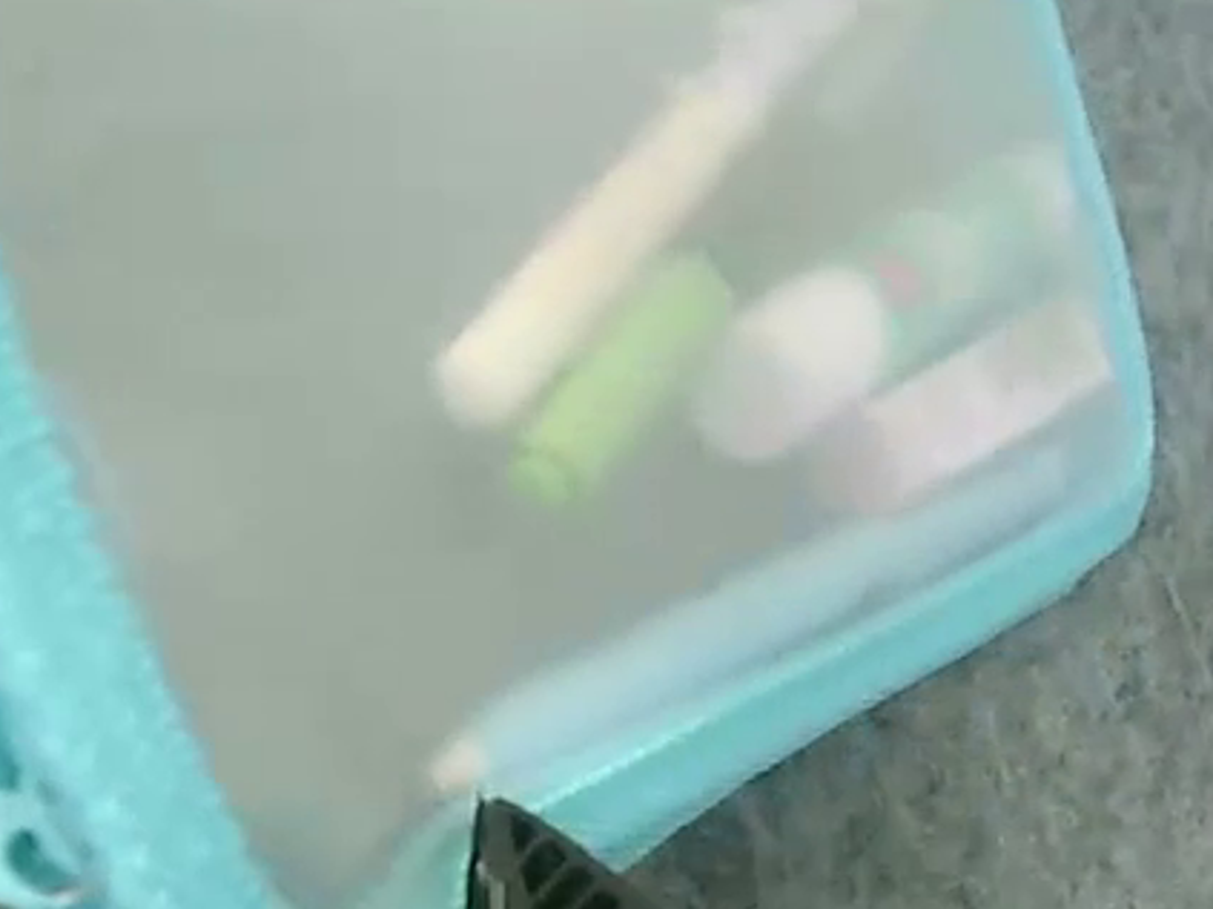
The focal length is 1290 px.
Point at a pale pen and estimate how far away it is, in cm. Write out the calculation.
Location: (632, 216)
Edge pixels: (624, 153), (694, 213)
Size in pixels = sqrt((694 - 624)^2 + (213 - 153)^2) = 92 px
Real size ≈ 1.3 cm
Depth = focal length * real size / size in pixels = 1290 * 1.3 / 92 = 18.2 cm
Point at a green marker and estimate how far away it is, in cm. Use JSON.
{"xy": [632, 374], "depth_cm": 18.5}
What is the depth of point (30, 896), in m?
0.091
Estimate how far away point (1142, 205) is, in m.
0.245
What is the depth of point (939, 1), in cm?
21.6
